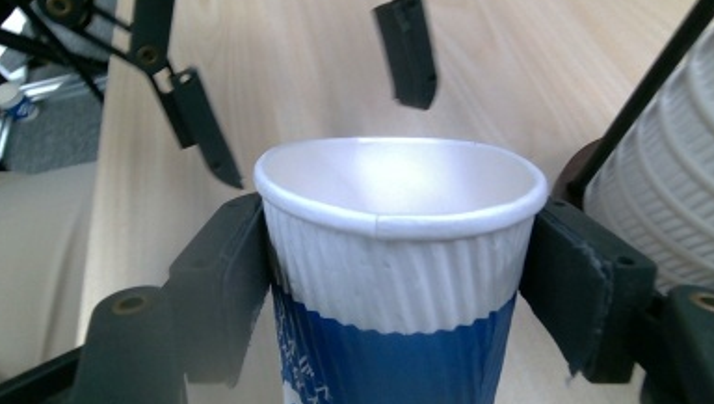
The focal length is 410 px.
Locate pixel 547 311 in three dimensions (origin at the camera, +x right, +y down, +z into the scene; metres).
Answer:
(0.040, 0.023, 0.085)

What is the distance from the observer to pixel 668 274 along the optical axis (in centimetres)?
15.2

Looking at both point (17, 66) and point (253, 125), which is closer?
point (253, 125)

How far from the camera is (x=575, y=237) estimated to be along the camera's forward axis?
7.8 cm

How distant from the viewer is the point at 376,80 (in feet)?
0.836

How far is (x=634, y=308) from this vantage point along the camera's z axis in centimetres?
6.9

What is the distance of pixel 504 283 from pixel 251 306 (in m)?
0.049

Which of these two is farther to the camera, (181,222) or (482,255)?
(181,222)

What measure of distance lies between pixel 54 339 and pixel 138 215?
0.515 ft

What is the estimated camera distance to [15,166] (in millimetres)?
1039

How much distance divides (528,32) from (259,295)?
26.4 centimetres

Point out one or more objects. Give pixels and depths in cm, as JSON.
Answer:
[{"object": "paper cup", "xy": [398, 252], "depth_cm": 6.7}]

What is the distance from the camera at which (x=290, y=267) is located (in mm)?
78

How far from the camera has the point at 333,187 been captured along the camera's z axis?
0.117 metres

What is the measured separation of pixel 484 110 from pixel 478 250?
0.611 feet

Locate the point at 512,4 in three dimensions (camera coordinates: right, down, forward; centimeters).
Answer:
(11.0, -14.0, 28.3)

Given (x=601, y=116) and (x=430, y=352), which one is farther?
(x=601, y=116)

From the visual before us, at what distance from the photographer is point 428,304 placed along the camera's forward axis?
0.070m
